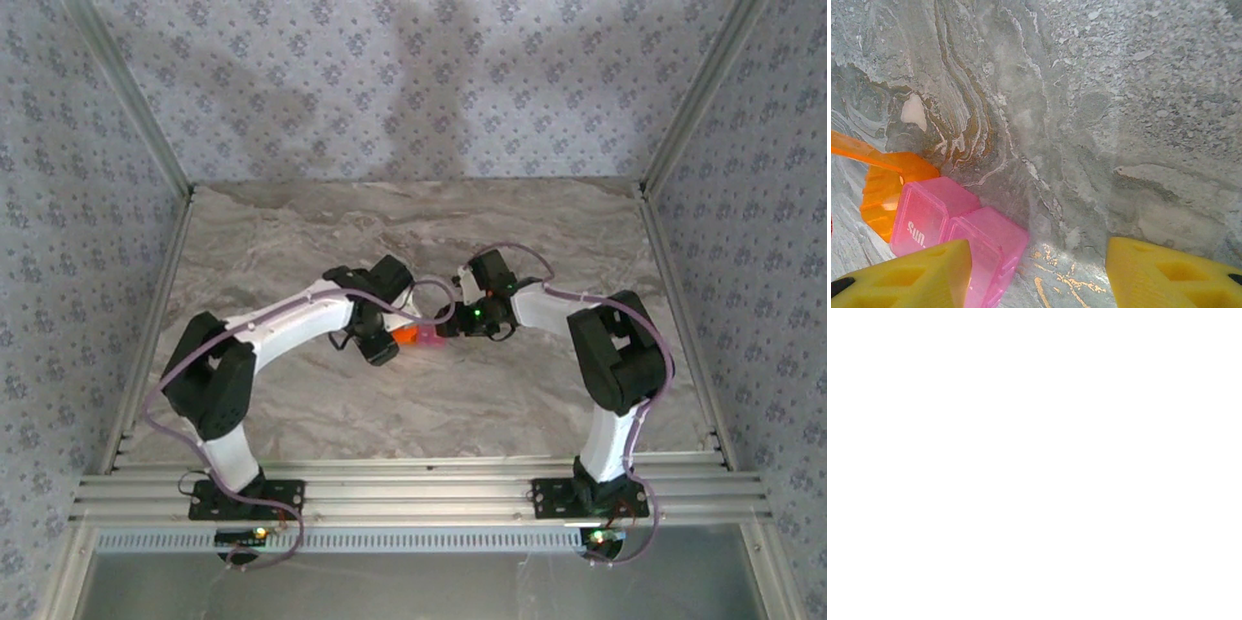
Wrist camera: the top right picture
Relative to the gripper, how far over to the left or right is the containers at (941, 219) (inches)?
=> 1.6 inches to the left
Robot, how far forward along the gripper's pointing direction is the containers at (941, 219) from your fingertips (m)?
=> 0.010 metres
